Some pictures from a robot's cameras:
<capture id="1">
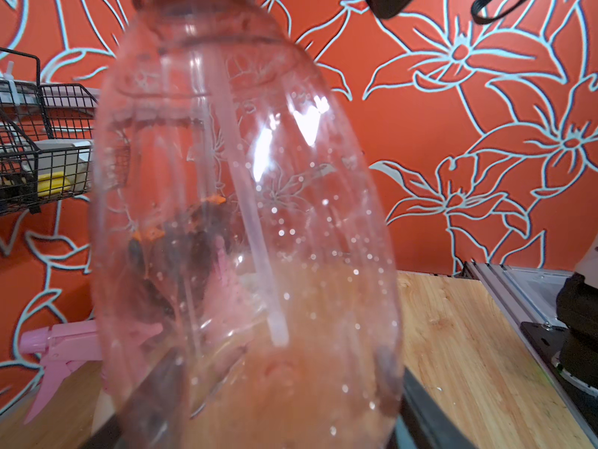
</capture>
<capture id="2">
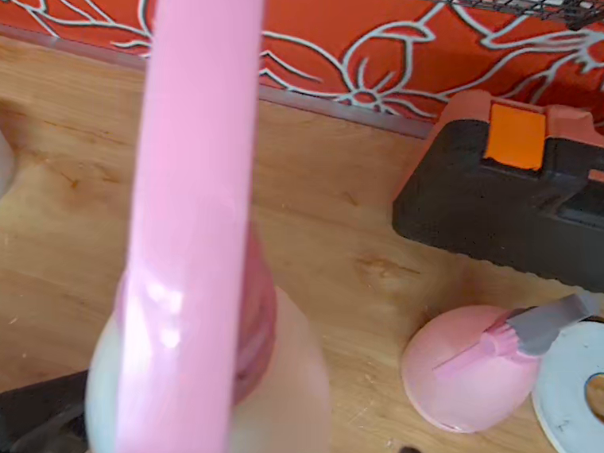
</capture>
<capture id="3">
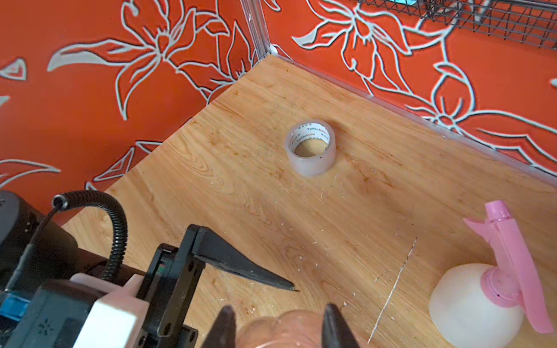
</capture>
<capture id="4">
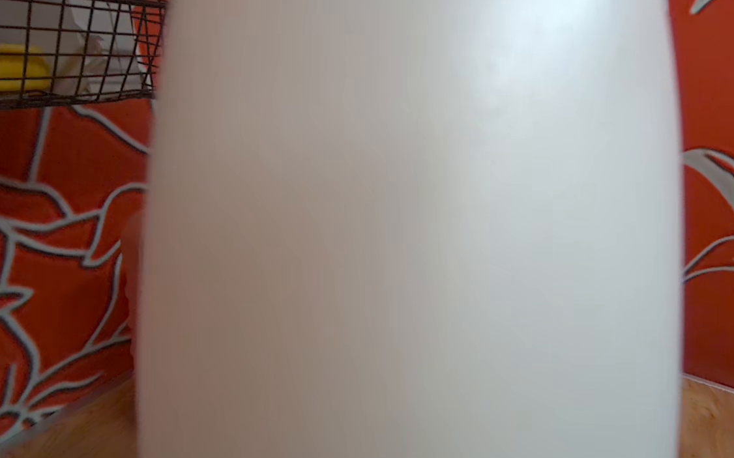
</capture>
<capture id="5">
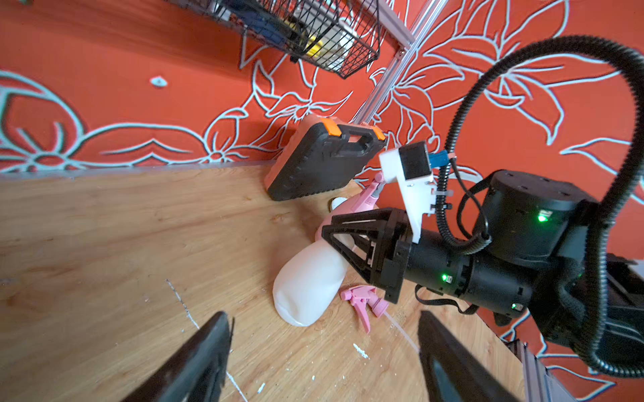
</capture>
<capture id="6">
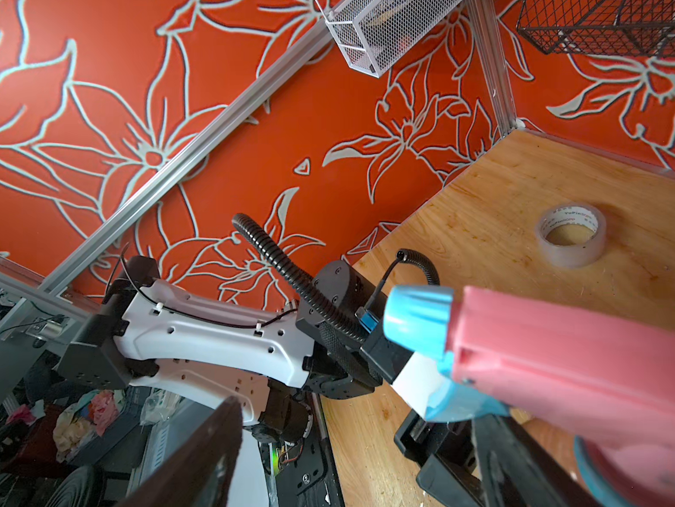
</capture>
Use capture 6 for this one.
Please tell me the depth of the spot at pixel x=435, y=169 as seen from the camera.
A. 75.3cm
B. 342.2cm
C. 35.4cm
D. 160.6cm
A
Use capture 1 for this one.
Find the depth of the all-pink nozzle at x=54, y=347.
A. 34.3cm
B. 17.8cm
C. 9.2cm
B
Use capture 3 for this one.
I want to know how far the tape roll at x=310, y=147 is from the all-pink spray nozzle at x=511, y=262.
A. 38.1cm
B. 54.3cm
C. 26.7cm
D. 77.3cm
A
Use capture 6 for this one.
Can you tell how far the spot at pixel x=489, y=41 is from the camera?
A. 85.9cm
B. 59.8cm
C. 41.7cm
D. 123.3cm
B
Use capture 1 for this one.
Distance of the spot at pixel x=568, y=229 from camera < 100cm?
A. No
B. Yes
B
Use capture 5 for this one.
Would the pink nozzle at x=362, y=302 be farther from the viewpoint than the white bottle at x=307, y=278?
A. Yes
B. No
A
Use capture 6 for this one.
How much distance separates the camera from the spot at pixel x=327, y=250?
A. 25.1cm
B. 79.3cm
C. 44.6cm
B
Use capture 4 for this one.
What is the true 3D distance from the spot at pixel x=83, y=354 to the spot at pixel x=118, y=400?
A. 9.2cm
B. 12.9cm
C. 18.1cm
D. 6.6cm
D
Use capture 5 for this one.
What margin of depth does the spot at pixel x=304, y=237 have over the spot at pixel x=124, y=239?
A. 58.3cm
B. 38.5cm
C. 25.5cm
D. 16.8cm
D
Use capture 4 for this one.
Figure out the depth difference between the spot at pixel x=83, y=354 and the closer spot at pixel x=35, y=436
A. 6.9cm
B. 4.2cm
A
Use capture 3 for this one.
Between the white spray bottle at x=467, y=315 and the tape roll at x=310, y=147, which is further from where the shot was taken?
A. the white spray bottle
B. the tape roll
B
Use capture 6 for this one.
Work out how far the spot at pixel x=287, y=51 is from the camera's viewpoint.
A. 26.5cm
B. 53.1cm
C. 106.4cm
B
